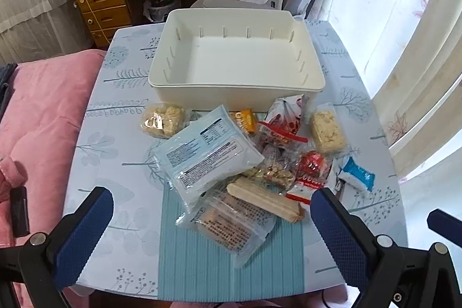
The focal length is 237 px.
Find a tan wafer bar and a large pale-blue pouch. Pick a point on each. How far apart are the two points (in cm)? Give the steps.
Tan wafer bar: pixel (264, 200), depth ~ 32.6 cm
Large pale-blue pouch: pixel (207, 154), depth ~ 37.4 cm
Difference in the image plane ~ 10.5 cm
Depth difference = 37.4 - 32.6 = 4.8 cm
Total distance = sqrt(difference in the image plane**2 + depth difference**2) = sqrt(10.5**2 + 4.8**2) = 11.5 cm
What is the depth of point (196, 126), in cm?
41.0
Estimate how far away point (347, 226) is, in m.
0.075
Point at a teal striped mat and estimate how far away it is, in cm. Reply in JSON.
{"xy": [228, 267], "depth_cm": 31.7}
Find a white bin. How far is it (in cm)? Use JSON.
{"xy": [311, 89], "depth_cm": 37.7}
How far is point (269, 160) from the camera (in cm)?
36.2
